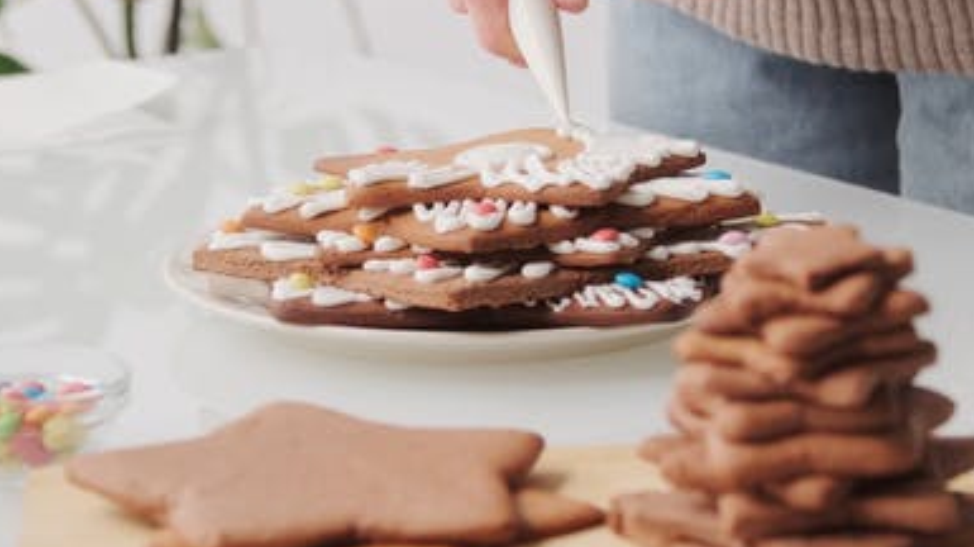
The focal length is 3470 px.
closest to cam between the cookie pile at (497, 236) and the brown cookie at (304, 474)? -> brown cookie
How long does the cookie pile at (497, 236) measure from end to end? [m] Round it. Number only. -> 0.2
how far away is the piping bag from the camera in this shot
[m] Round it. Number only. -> 1.3
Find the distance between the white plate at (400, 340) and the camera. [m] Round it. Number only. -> 1.2
